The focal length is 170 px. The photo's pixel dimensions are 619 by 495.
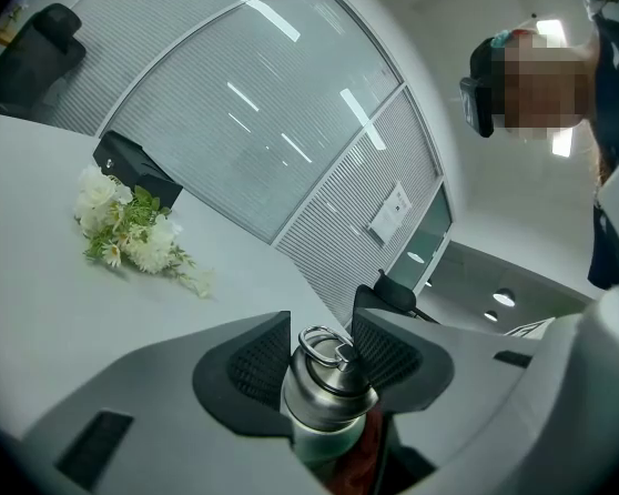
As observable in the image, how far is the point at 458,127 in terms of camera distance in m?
1.281

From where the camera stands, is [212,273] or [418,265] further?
[418,265]

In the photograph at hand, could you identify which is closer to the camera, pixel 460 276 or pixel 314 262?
pixel 314 262

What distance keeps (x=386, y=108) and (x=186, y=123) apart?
1247 mm

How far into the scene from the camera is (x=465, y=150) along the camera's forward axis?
147.4 centimetres

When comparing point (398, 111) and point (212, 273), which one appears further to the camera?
point (398, 111)

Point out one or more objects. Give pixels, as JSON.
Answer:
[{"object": "drink container", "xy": [320, 393]}]

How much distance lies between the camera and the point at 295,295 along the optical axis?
51.4 centimetres

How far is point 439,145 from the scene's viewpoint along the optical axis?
1.246 meters

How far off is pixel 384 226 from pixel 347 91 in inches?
39.39

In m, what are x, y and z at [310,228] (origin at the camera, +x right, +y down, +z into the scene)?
(0.003, -0.117, 1.002)

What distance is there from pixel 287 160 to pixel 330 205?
14.60 inches

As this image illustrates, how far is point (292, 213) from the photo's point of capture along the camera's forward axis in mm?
921

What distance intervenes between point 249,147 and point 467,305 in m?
4.429

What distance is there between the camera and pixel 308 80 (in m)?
0.652

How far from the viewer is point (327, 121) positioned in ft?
2.597

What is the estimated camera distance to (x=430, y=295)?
10.583 ft

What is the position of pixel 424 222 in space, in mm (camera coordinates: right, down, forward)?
(1247, -255, 1573)
